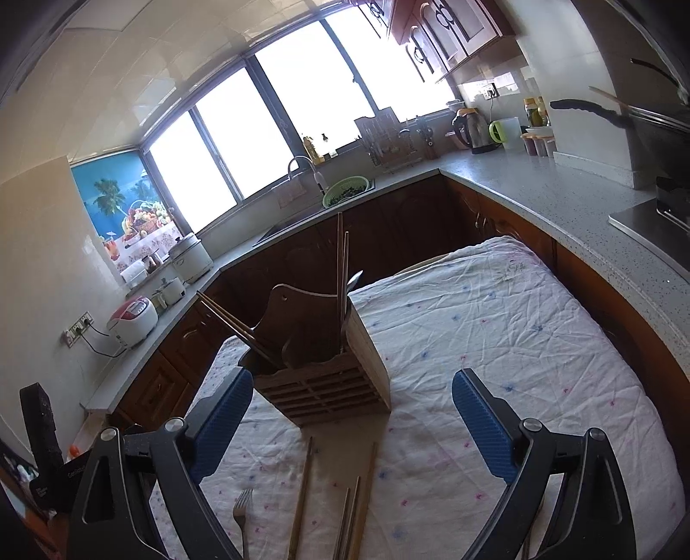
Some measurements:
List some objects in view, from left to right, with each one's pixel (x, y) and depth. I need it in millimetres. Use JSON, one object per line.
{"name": "white rice cooker", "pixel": [133, 321], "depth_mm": 1005}
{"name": "white rice cooker", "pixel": [191, 260], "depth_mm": 1587}
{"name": "wooden chopstick", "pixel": [248, 337], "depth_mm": 325}
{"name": "green plastic basket", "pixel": [333, 196], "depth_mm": 1602}
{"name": "wooden utensil holder", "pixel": [355, 381], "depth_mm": 284}
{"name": "electric kettle", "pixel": [470, 128], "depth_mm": 1066}
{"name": "green mug", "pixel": [507, 132], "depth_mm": 852}

